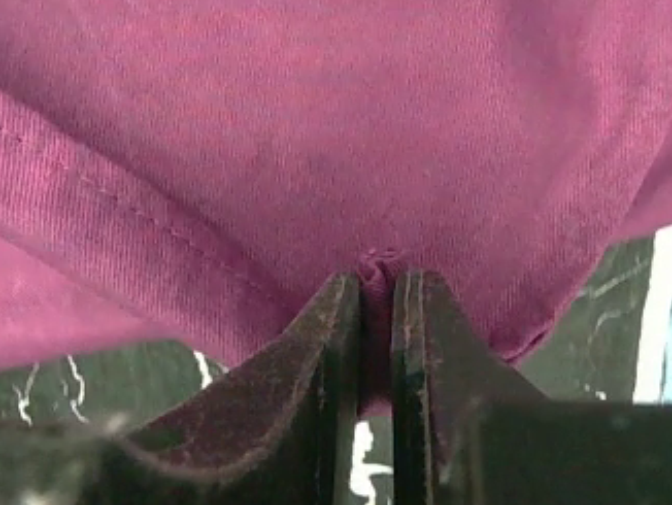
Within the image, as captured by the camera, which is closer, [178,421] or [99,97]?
[178,421]

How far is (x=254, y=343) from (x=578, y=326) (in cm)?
11.1

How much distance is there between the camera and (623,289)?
232 mm

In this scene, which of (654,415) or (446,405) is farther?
(446,405)

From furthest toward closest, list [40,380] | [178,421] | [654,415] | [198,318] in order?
[40,380]
[198,318]
[178,421]
[654,415]

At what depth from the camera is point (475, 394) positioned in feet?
0.281

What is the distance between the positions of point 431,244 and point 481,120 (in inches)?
1.14

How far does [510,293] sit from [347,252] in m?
0.038

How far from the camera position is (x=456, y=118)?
17.4 cm

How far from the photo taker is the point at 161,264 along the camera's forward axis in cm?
16.4

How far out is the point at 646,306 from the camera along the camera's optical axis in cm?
23.5

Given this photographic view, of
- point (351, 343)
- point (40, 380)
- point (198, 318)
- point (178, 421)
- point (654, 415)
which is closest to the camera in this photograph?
point (654, 415)

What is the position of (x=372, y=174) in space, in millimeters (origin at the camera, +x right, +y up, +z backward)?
(8, 17, -176)

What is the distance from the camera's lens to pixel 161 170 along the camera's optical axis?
175mm

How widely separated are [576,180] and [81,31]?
0.110 metres

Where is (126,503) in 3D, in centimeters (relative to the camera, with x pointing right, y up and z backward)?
(-0.9, -1.1, -3.7)

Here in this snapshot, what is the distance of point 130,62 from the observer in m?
0.175

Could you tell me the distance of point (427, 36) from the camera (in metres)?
0.172

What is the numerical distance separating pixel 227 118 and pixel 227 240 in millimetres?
26

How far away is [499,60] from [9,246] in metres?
0.123

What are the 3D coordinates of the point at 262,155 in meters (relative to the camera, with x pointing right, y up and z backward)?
(-0.015, 0.021, -0.176)

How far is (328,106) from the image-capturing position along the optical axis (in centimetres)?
17.6

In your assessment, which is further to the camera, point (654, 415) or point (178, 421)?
point (178, 421)
